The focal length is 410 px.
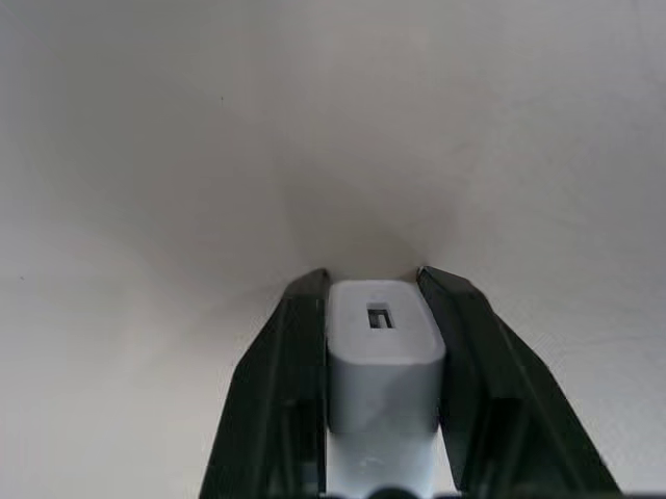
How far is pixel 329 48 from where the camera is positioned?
0.280 ft

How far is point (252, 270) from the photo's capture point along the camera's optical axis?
103mm

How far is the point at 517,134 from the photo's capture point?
9.0 centimetres

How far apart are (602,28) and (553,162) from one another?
28mm

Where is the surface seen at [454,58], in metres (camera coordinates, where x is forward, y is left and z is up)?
(0.086, -0.026, 0.041)

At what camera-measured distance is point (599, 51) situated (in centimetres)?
8.5

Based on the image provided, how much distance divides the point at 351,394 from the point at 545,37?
0.268 feet

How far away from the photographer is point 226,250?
0.101 metres

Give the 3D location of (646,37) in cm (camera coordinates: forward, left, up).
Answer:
(8.4, -6.5, 4.4)

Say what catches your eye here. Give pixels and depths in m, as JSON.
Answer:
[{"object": "white charger", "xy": [384, 366], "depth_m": 0.070}]

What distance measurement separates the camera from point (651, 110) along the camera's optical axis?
0.089 metres

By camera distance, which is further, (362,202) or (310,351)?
(362,202)

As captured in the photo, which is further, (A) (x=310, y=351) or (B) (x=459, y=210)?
(B) (x=459, y=210)

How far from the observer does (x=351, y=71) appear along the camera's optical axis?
8.7 cm

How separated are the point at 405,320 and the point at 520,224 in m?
0.040

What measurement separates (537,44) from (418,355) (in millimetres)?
68

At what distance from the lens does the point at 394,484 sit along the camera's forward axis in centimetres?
8.0

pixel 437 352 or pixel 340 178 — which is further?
pixel 340 178
